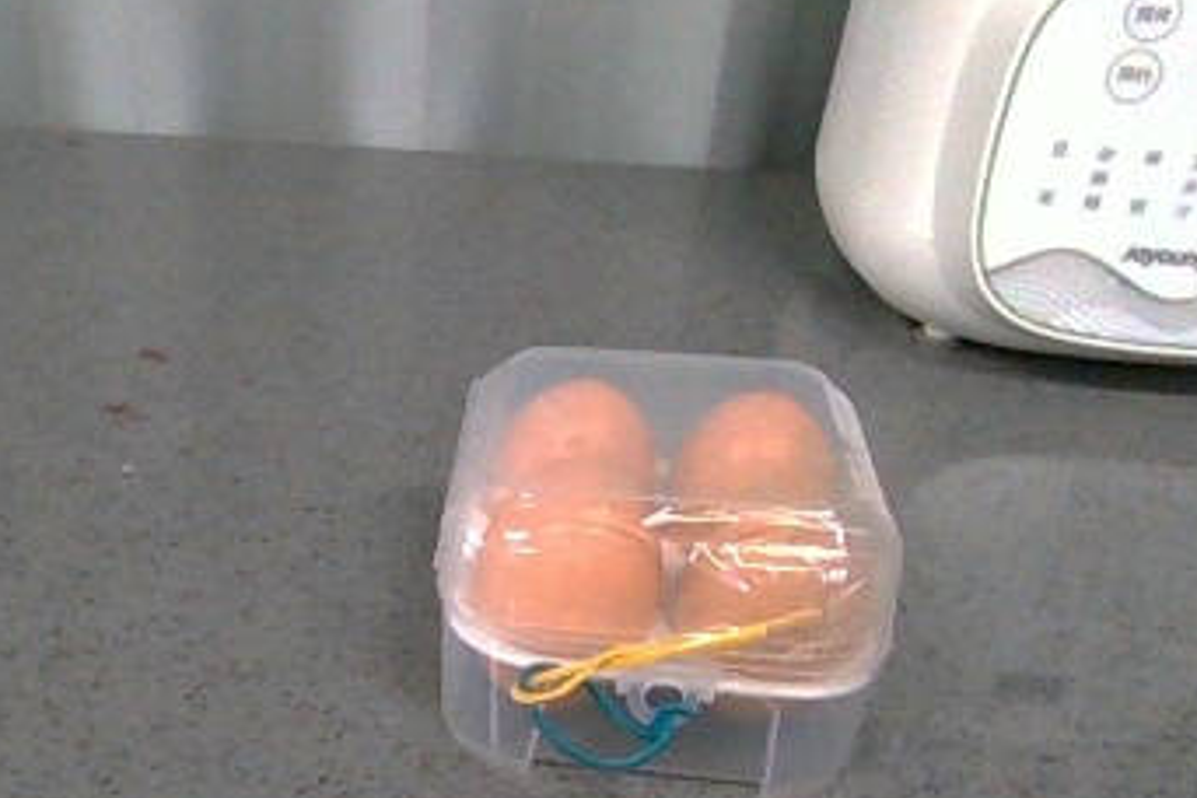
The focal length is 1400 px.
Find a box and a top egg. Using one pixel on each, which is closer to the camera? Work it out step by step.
Box: pixel (670, 544), depth ≈ 29.5 cm
Top egg: pixel (586, 421), depth ≈ 33.7 cm
Compare the depths: 29.5 < 33.7
Answer: box
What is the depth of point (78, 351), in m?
0.50
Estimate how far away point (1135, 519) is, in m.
0.43
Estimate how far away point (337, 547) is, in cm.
39.2
